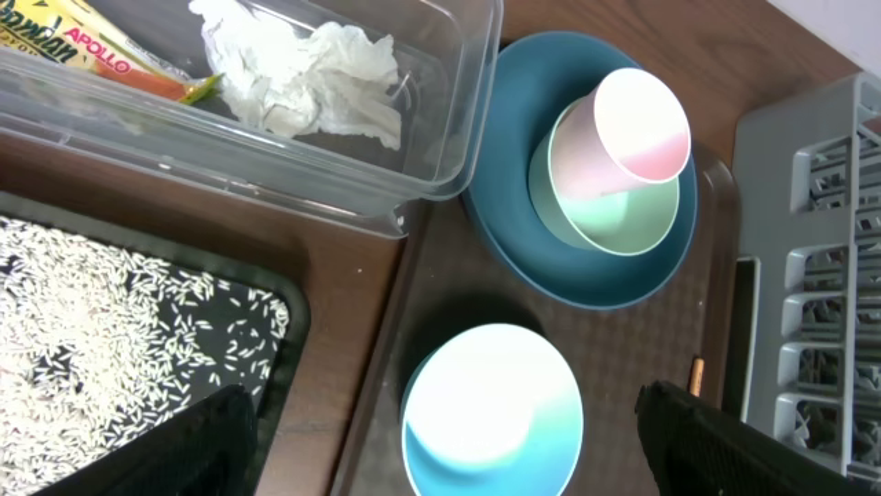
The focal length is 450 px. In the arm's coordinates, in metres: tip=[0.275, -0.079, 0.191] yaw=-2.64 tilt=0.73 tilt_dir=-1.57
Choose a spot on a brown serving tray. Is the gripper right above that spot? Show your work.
Brown serving tray: pixel (631, 346)
Where the gripper would land: (315, 351)
Offset right in the picture ≈ 0.251 m
Offset up in the picture ≈ -0.001 m
Picture right, in the arm's axes = (cos(yaw), sin(yaw)) = (cos(-2.64), sin(-2.64)) = (-0.877, -0.481)
Picture up, in the arm's axes = (-sin(yaw), cos(yaw)) = (0.481, -0.877)
Move = offset right × picture right + offset up × picture up = 0.251 × (-0.877, -0.481) + (-0.001) × (0.481, -0.877) = (-0.221, -0.120) m
Goal = tip + move = (0.275, -0.079) + (-0.221, -0.120) = (0.054, -0.199) m
Distance to move = √((-0.221)² + (-0.120)²) = 0.251 m
Lined up (within 0.02 m)? 0.251 ≥ 0.02, so no
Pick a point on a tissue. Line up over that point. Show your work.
Tissue: pixel (304, 84)
Where the gripper would land: (315, 351)
Offset right in the picture ≈ -0.020 m
Offset up in the picture ≈ 0.158 m
Picture right, in the arm's axes = (cos(yaw), sin(yaw)) = (cos(-2.64), sin(-2.64)) = (-0.877, -0.481)
Picture up, in the arm's axes = (-sin(yaw), cos(yaw)) = (0.481, -0.877)
Move = offset right × picture right + offset up × picture up = -0.020 × (-0.877, -0.481) + 0.158 × (0.481, -0.877) = (0.094, -0.129) m
Goal = tip + move = (0.275, -0.079) + (0.094, -0.129) = (0.369, -0.208) m
Distance to move = √(0.094² + (-0.129)²) = 0.160 m
Lined up already (within 0.02 m)? 0.160 ≥ 0.02, so no
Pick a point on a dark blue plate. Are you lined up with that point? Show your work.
Dark blue plate: pixel (552, 68)
Where the gripper would land: (315, 351)
Offset right in the picture ≈ 0.160 m
Offset up in the picture ≈ 0.211 m
Picture right, in the arm's axes = (cos(yaw), sin(yaw)) = (cos(-2.64), sin(-2.64)) = (-0.877, -0.481)
Picture up, in the arm's axes = (-sin(yaw), cos(yaw)) = (0.481, -0.877)
Move = offset right × picture right + offset up × picture up = 0.160 × (-0.877, -0.481) + 0.211 × (0.481, -0.877) = (-0.039, -0.262) m
Goal = tip + move = (0.275, -0.079) + (-0.039, -0.262) = (0.236, -0.341) m
Distance to move = √((-0.039)² + (-0.262)²) = 0.265 m
Lined up (within 0.02 m)? 0.265 ≥ 0.02, so no
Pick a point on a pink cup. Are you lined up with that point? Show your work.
Pink cup: pixel (622, 143)
Where the gripper would land: (315, 351)
Offset right in the picture ≈ 0.191 m
Offset up in the picture ≈ 0.142 m
Picture right, in the arm's axes = (cos(yaw), sin(yaw)) = (cos(-2.64), sin(-2.64)) = (-0.877, -0.481)
Picture up, in the arm's axes = (-sin(yaw), cos(yaw)) = (0.481, -0.877)
Move = offset right × picture right + offset up × picture up = 0.191 × (-0.877, -0.481) + 0.142 × (0.481, -0.877) = (-0.099, -0.216) m
Goal = tip + move = (0.275, -0.079) + (-0.099, -0.216) = (0.176, -0.295) m
Distance to move = √((-0.099)² + (-0.216)²) = 0.238 m
Lined up (within 0.02 m)? 0.238 ≥ 0.02, so no
